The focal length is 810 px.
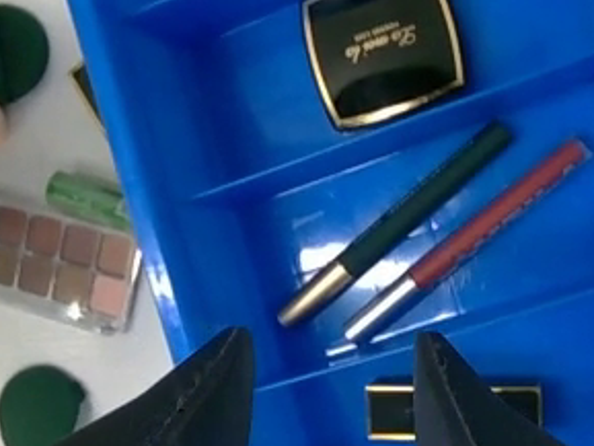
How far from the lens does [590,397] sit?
0.335 meters

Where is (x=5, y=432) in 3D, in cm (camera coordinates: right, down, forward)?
(-15.0, 10.9, 42.6)

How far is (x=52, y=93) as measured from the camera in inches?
16.75

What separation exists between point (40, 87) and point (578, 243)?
27.9 centimetres

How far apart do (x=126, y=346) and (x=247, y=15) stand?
172 mm

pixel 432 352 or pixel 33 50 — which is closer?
pixel 432 352

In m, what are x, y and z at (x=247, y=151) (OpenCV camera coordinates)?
(-0.023, -0.034, 0.388)

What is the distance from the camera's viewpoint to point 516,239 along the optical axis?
34.7 centimetres

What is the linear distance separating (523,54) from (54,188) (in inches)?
9.12

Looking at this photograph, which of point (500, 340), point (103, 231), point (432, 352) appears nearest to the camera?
point (432, 352)

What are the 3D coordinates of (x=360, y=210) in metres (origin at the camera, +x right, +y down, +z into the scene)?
(0.030, -0.006, 0.369)

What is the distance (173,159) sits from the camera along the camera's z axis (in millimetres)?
345

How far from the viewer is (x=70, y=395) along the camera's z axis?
415 millimetres

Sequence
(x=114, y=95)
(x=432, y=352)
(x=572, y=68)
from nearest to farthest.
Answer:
1. (x=432, y=352)
2. (x=572, y=68)
3. (x=114, y=95)

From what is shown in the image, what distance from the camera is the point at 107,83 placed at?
32.1 centimetres

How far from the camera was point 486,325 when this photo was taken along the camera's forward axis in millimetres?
348

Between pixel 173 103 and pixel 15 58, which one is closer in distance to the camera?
pixel 173 103

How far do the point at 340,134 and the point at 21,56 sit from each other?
0.174 meters

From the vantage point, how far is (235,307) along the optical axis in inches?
13.75

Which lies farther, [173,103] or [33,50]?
[33,50]

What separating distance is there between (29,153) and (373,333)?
0.204m

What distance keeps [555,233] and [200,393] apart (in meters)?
0.264

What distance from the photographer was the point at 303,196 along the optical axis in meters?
0.378
